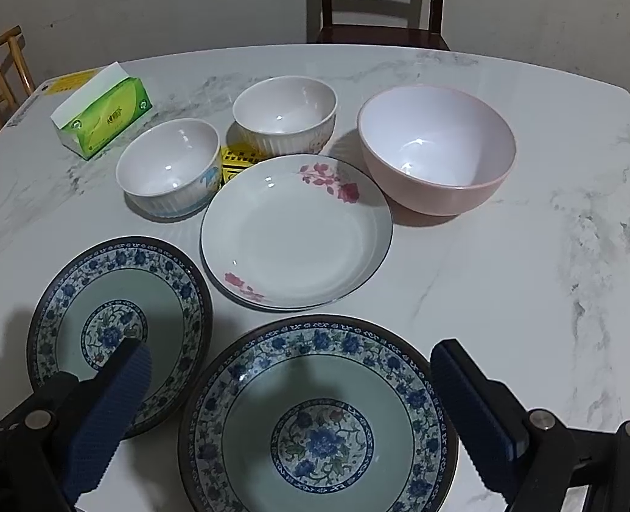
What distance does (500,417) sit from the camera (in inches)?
2.94

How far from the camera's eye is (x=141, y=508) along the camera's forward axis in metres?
0.222

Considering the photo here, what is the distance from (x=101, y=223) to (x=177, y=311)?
16.9cm

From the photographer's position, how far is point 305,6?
0.990 m

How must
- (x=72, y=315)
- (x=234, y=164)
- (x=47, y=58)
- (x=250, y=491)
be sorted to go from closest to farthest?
(x=250, y=491), (x=72, y=315), (x=234, y=164), (x=47, y=58)

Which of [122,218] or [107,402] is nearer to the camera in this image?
[107,402]

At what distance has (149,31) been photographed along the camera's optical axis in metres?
1.036

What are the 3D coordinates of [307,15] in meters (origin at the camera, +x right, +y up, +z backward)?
(-0.014, 0.764, -1.016)

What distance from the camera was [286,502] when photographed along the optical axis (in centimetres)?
22.4

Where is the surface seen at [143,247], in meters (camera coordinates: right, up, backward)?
(-0.166, 0.007, -0.336)

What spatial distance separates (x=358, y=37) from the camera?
903mm

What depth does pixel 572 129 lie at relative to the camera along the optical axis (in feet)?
1.415

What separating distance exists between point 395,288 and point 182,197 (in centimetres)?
21.1

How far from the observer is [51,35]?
986 millimetres

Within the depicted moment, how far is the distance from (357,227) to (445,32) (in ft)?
3.446

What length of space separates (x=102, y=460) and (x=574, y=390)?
13.33 inches

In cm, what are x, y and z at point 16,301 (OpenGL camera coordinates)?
(-34.1, -5.9, -32.8)

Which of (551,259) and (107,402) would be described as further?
(551,259)

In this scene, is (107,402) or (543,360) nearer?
(107,402)

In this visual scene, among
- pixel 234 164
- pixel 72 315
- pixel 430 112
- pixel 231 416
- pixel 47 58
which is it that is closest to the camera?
pixel 231 416

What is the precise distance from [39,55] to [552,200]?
171.9 centimetres

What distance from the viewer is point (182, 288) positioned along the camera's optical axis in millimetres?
317

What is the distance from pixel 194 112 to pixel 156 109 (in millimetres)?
73
